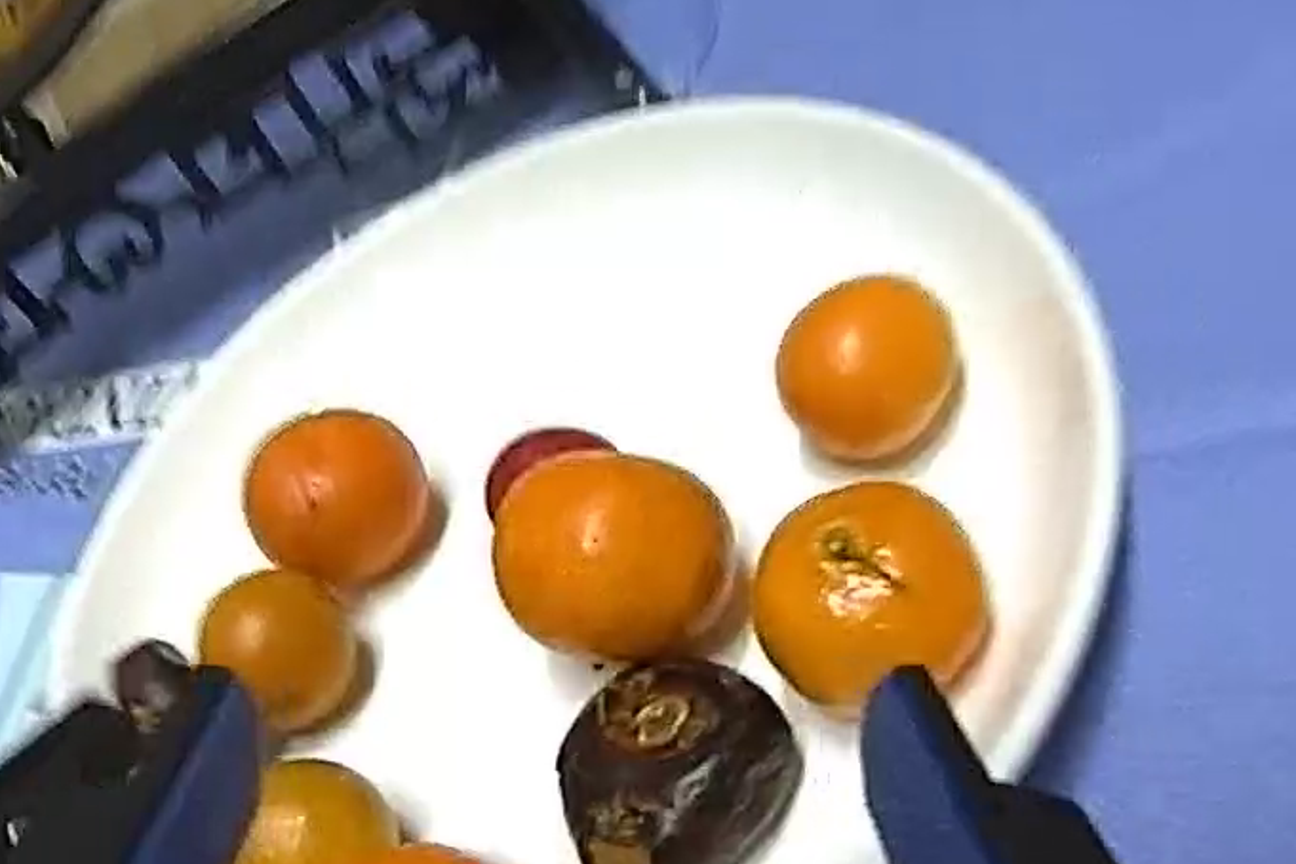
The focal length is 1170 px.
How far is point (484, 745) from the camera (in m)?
0.239
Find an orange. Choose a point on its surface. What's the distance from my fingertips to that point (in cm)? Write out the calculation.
Where the fingertips would meet: pixel (566, 701), depth: about 12.9 cm
Orange: pixel (866, 577), depth: about 18.1 cm
Forward = object depth - fingertip depth = 18.1 - 12.9 = 5.2 cm
Right of the fingertips: about 4.9 cm
Down from the fingertips: about -0.5 cm
Total distance = sqrt(forward^2 + right^2 + down^2) = sqrt(5.2^2 + 4.9^2 + (-0.5)^2) = 7.2 cm
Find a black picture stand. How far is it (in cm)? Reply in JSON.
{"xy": [434, 18], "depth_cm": 39.2}
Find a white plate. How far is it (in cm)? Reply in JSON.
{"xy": [613, 276], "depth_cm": 31.5}
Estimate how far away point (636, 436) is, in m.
0.280
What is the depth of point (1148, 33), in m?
0.295
